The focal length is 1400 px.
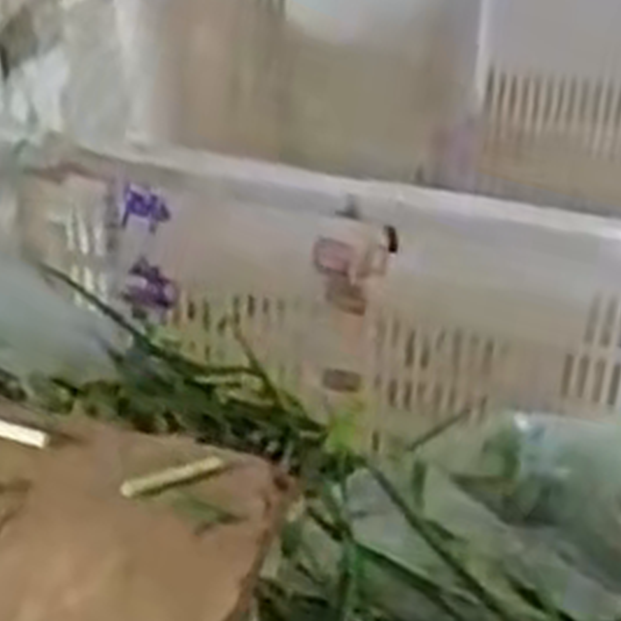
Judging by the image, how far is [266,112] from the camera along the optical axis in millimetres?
1351

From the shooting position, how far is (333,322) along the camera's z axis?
3.153ft

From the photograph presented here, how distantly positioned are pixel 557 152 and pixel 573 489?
0.629 m

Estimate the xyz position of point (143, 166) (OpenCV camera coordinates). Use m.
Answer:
(-0.106, -0.091, 0.912)

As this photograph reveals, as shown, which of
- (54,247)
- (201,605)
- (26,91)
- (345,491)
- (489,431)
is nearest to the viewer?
(201,605)

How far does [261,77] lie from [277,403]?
429 millimetres

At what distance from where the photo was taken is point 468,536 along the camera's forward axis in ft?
2.389

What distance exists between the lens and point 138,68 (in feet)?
4.251

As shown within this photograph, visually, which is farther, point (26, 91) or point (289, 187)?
point (26, 91)

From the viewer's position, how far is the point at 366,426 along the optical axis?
3.291 feet

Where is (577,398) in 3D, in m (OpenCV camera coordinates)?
(0.186, 0.061, 0.964)

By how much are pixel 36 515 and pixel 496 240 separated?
0.428m

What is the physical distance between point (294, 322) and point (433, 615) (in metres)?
0.318

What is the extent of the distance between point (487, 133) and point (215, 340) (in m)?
0.451

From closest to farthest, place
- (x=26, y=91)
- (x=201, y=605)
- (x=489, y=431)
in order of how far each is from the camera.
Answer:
(x=201, y=605)
(x=489, y=431)
(x=26, y=91)

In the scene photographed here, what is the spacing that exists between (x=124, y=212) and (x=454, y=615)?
38.5 cm

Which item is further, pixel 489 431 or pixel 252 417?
pixel 252 417

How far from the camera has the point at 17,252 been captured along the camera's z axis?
98.1cm

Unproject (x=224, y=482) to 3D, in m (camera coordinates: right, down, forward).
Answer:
(-0.033, 0.067, 0.540)

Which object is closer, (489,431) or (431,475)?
(431,475)

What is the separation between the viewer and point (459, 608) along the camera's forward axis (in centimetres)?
69.5

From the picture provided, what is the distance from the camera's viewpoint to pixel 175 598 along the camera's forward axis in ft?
1.587

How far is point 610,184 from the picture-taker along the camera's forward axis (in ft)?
4.486
